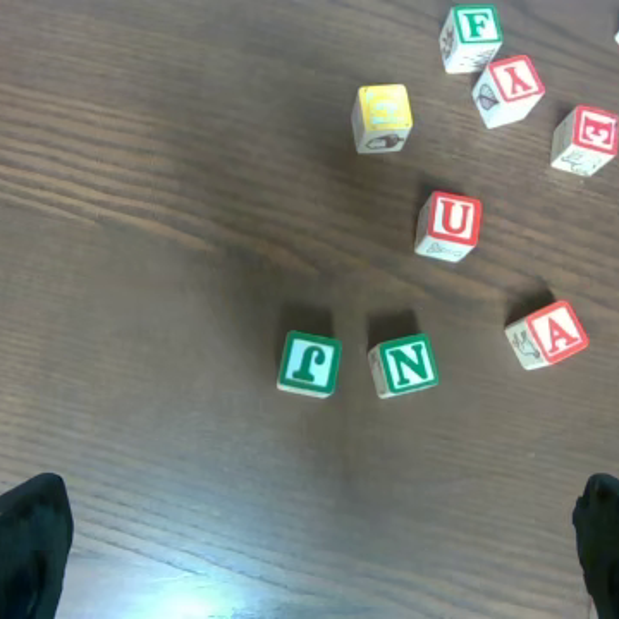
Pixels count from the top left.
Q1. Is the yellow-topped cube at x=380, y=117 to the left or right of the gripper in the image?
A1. right

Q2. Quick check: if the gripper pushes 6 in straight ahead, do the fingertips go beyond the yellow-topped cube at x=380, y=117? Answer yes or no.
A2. No.

